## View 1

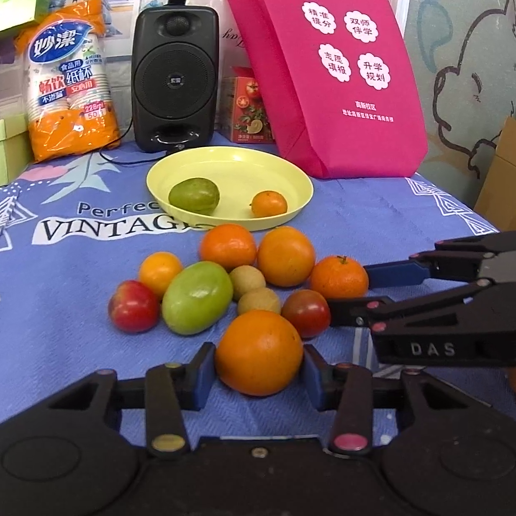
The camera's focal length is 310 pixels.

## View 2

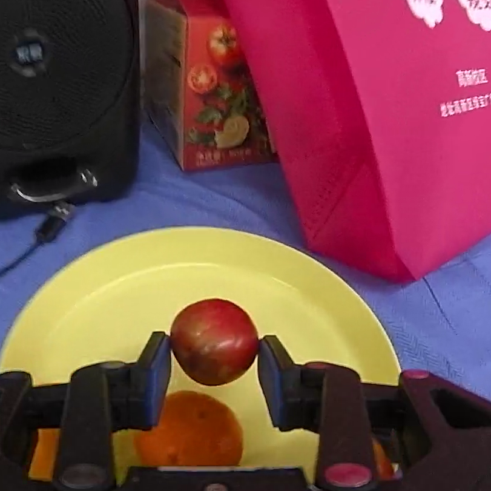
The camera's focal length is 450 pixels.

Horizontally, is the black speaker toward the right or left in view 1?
left
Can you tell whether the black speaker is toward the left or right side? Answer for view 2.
left
